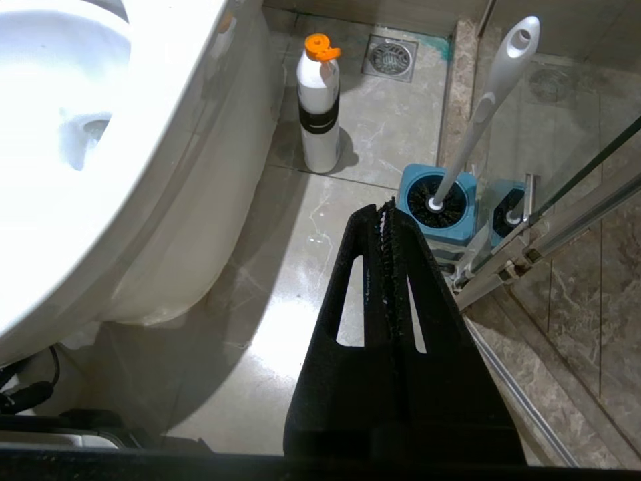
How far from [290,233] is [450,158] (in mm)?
296

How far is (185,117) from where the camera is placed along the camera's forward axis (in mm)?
360

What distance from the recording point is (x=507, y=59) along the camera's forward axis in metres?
0.320

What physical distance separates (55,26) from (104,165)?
25.5 cm

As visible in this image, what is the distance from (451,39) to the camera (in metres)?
0.850

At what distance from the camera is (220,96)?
422 millimetres

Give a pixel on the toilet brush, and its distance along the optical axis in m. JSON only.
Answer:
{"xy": [489, 93], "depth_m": 0.358}

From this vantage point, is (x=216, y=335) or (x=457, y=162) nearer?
(x=457, y=162)

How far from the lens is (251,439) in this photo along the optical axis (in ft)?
2.031

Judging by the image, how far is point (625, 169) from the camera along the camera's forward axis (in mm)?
248

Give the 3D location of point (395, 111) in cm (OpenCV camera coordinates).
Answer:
(14.1, -24.2, 80.4)

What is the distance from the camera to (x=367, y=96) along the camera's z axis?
2.677 ft

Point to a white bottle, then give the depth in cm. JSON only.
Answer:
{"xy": [320, 113], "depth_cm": 60.6}

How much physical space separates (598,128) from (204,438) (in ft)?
1.997

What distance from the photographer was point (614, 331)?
2.115 ft

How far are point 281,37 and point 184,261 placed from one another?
20.82 inches

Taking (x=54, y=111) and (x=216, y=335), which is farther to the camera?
(x=216, y=335)

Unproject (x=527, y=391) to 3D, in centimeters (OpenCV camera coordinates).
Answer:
(29.1, 21.2, 58.9)

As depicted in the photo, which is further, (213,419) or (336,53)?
(213,419)
